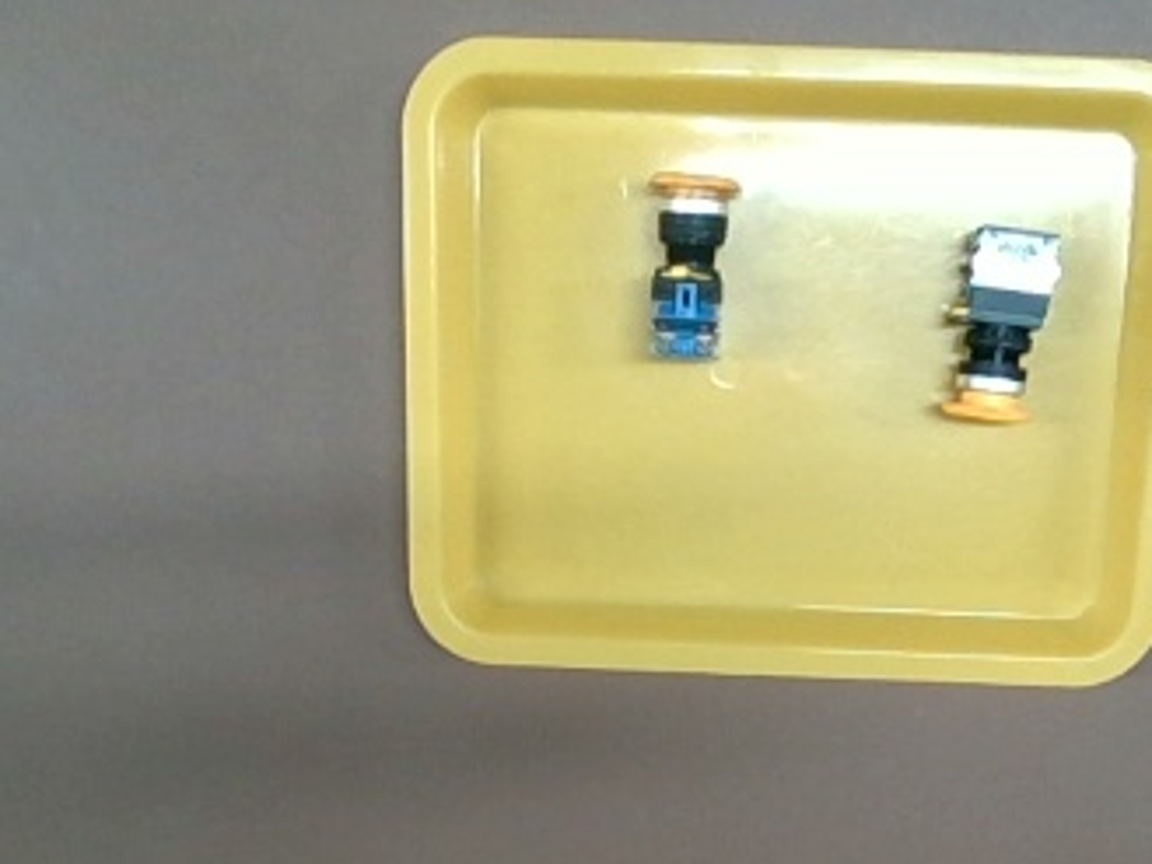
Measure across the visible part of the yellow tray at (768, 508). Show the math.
True size ≈ 26.2 cm
Edge pixels: (787, 671), (810, 49)
Size in the image = √((810 - 787)² + (671 - 49)²) = 622 px
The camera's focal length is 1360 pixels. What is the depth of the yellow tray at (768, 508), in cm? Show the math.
Distance = focal length × true size / size in the image = 1360 × 26.2 / 622 = 57.3 cm
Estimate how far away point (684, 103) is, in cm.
57.0
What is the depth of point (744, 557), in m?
0.621
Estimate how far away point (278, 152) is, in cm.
58.4
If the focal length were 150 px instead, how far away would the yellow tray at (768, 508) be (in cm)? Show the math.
Distance = focal length × true size / size in the image = 150 × 26.2 / 622 = 6.3 cm
